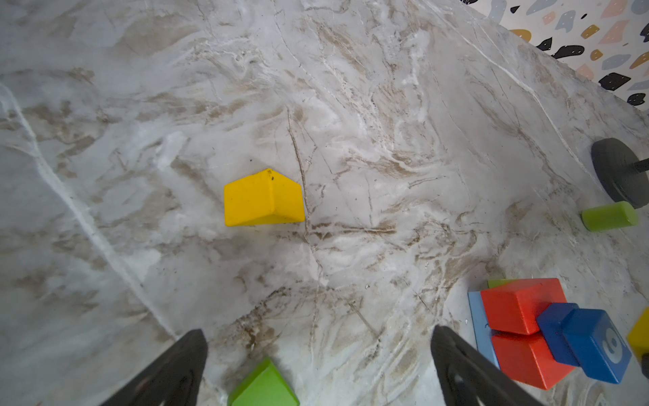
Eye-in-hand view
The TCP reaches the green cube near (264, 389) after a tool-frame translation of 0.031 meters left, 0.055 meters down and 0.014 meters forward.
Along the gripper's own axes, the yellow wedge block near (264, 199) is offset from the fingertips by 0.034 meters left, 0.029 meters up and 0.074 meters forward.
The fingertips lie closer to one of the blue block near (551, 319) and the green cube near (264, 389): the green cube.
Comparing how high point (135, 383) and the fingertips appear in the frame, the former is lower.
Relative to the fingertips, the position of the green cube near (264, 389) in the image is lower.
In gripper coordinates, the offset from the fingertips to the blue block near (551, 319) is 0.171 meters right, 0.052 meters down and 0.054 meters forward.
